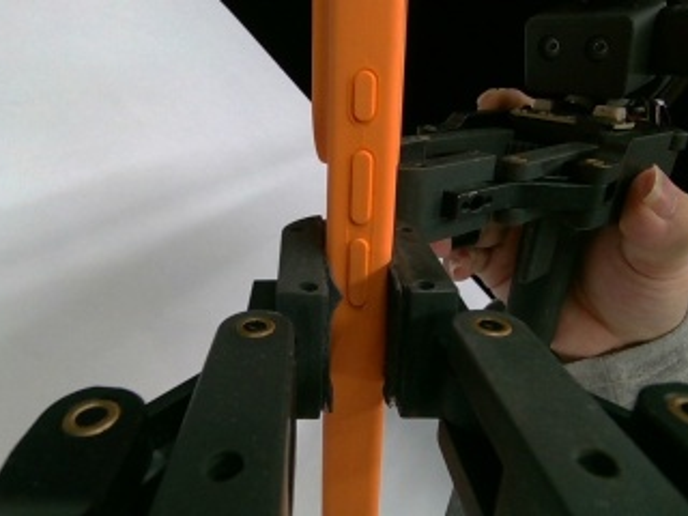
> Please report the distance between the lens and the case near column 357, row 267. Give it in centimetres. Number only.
9.1
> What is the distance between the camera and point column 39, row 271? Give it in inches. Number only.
8.5
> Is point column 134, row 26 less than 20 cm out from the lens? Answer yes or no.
No
